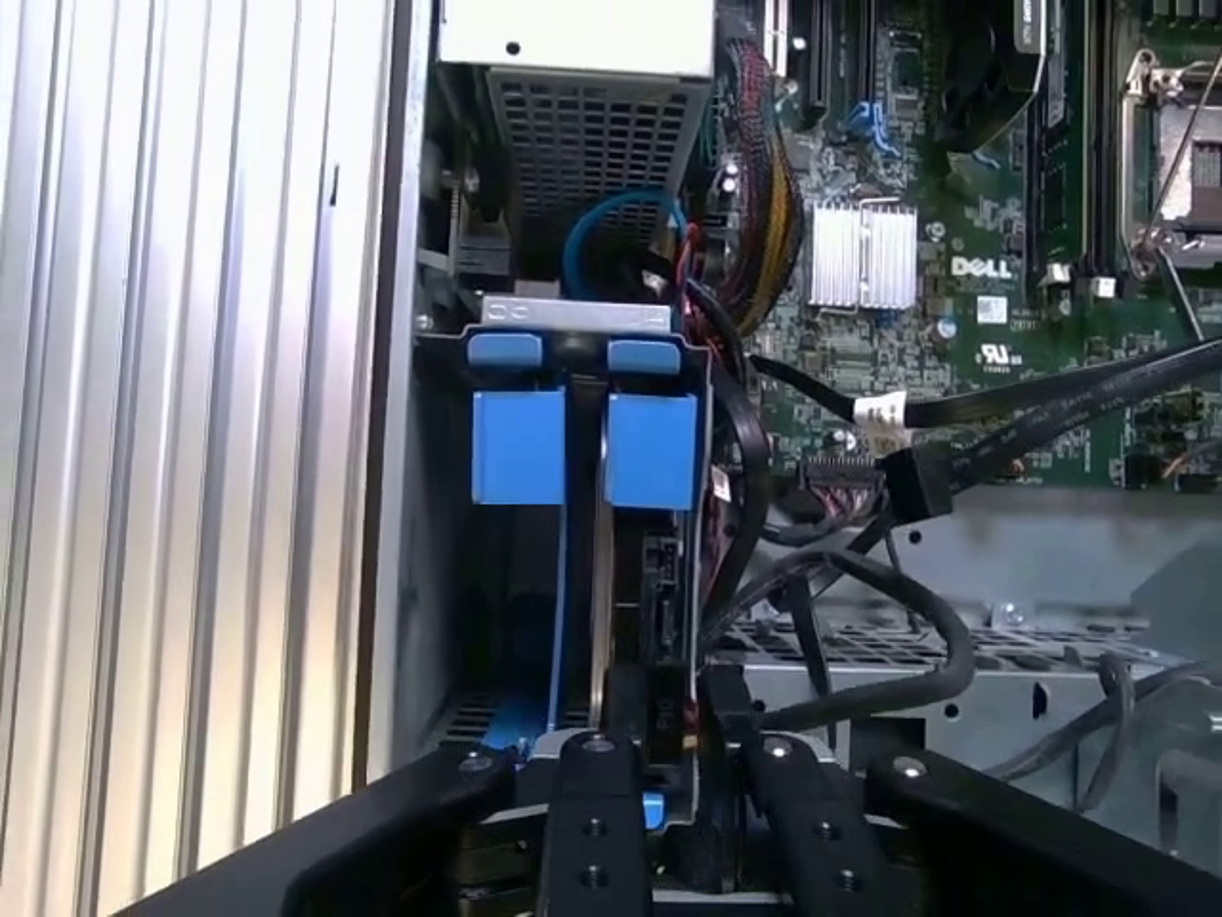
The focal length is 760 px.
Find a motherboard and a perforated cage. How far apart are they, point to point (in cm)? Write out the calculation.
Motherboard: at (1028, 291), depth ≈ 32.0 cm
Perforated cage: at (587, 142), depth ≈ 20.2 cm
Offset in the image plane ≈ 18.5 cm
Depth offset = 32.0 - 20.2 = 11.8 cm
Distance = √(offset in the image plane² + depth offset²) = √(18.5² + 11.8²) = 21.9 cm
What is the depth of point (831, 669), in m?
0.23
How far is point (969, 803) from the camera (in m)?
0.10
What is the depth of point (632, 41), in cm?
16.9
